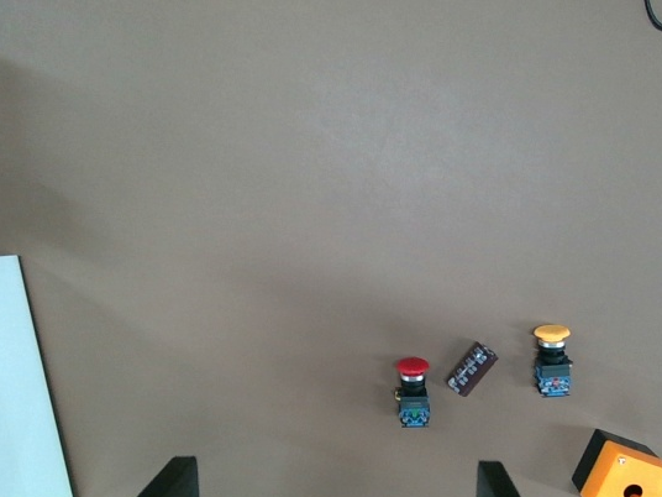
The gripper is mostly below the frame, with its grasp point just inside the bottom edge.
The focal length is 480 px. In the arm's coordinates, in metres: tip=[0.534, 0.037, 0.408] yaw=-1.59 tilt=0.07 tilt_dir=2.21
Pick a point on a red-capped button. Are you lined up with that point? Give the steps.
Red-capped button: at (410, 367)
Spot straight below the gripper: (380, 293)
Error right in the picture: about 0.035 m
Error up in the picture: about -0.082 m
Picture right, in the arm's axes = (cos(yaw), sin(yaw)) = (cos(-1.59), sin(-1.59)) = (-0.019, -1.000)
Picture up, in the arm's axes = (-sin(yaw), cos(yaw)) = (1.000, -0.019)
Move = error right * picture right + error up * picture up = 0.035 * (-0.019, -1.000) + (-0.082) * (1.000, -0.019) = (-0.083, -0.033) m
Goal = tip + move = (0.534, 0.037) + (-0.083, -0.033) = (0.451, 0.004) m
Length of the move = sqrt((-0.083)^2 + (-0.033)^2) = 0.089 m
Lined up (within 0.02 m)? 0.089 >= 0.02, so no
